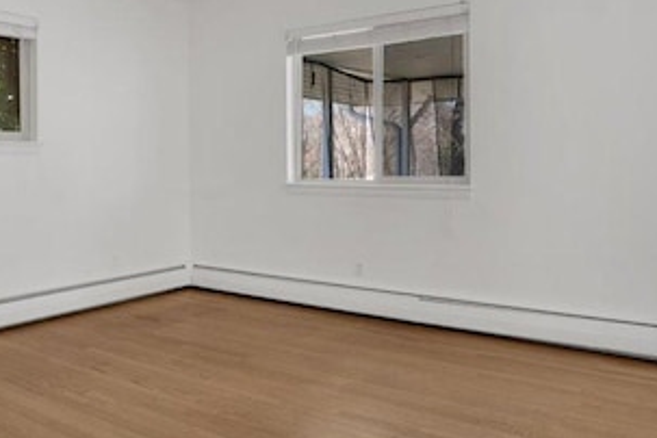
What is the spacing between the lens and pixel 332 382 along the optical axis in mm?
3369

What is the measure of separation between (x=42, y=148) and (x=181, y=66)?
149 cm

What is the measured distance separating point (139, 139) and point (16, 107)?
978 mm

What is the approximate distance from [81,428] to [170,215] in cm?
295

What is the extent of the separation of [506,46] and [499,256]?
1345 millimetres

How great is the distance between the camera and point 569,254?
3832mm

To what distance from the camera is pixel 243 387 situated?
3323mm

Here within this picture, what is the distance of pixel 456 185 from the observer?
4.31 m

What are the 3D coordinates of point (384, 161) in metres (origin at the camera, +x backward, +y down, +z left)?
(-4.72, -0.44, -0.43)

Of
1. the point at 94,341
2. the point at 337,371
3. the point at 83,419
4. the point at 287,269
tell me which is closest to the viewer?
the point at 83,419

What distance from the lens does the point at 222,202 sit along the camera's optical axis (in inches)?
220

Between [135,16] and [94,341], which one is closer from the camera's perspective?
[94,341]

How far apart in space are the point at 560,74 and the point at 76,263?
3700 mm

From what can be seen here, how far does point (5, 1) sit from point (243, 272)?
2.67m

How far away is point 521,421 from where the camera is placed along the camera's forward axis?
2819 millimetres

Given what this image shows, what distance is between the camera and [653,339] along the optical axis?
356cm

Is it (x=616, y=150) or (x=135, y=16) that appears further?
(x=135, y=16)

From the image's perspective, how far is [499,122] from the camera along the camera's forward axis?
4.03 meters

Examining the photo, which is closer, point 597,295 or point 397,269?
point 597,295

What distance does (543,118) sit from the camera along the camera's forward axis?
386 centimetres

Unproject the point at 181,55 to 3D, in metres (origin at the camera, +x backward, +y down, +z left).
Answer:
(-5.63, -1.46, 1.29)

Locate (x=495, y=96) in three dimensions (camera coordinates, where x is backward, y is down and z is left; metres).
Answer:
(-4.03, -0.79, -1.08)

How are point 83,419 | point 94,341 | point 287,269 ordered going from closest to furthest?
point 83,419
point 94,341
point 287,269
